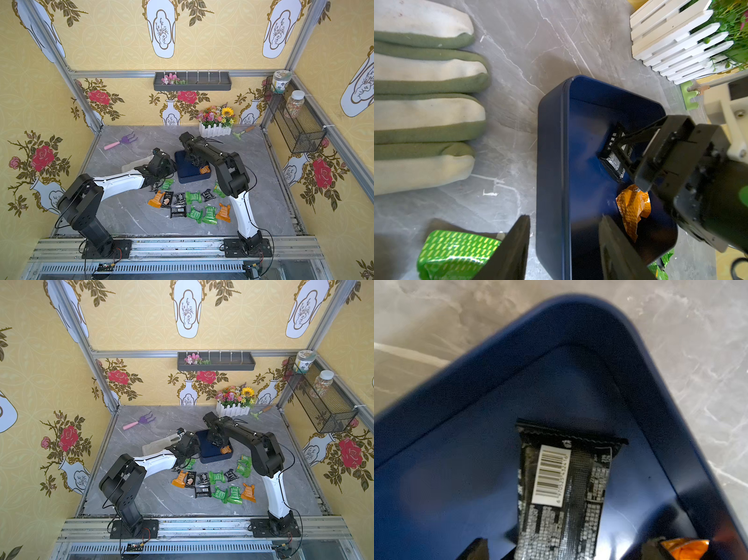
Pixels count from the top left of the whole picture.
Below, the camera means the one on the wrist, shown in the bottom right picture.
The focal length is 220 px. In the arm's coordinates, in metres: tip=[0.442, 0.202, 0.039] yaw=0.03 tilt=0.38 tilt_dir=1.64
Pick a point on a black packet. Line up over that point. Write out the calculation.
Black packet: at (560, 496)
Going straight down, the gripper lands at: (560, 532)
Gap right in the picture ≈ 0.000 m
Gap up in the picture ≈ 0.017 m
Picture right, in the arm's axes = (cos(yaw), sin(yaw)) = (cos(0.03), sin(0.03)) = (1.000, 0.030)
Picture up, in the arm's axes = (-sin(yaw), cos(yaw)) = (-0.030, 1.000)
Move = gap right · picture right + gap up · picture up = 0.000 · (1.000, 0.030) + 0.017 · (-0.030, 1.000) = (-0.001, 0.017) m
New position = tip + move = (0.442, 0.202) + (-0.001, 0.017) = (0.441, 0.219) m
Distance to move = √((-0.001)² + 0.017²) = 0.017 m
Lined up to begin with (within 0.02 m)? 0.017 < 0.02, so yes
